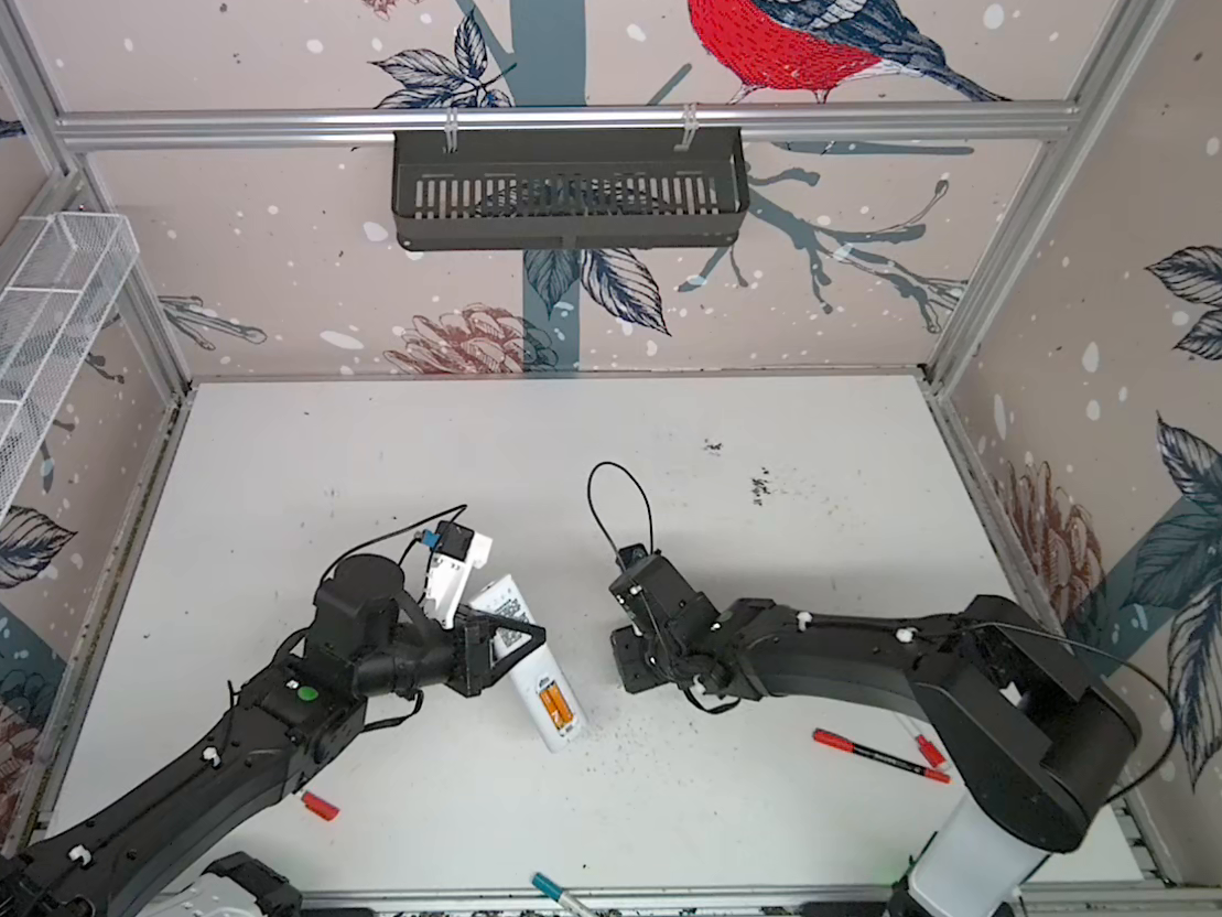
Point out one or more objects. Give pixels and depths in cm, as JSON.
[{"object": "teal capped pen", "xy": [553, 891], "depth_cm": 77.8}]
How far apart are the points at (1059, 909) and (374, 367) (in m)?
1.083
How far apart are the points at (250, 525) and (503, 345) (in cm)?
46.7
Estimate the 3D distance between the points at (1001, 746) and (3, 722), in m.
0.955
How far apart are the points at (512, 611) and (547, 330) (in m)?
0.592
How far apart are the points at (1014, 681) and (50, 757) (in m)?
0.983
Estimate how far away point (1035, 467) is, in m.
1.049
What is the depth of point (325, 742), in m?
0.599
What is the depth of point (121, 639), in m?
0.979
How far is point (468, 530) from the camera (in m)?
0.732
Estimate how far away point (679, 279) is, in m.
1.183
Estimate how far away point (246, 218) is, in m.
1.095
